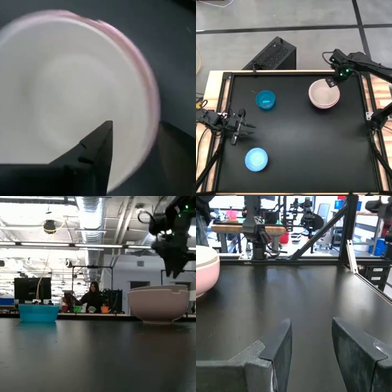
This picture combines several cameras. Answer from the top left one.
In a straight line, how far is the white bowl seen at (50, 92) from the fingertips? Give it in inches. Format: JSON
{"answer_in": 5.3}
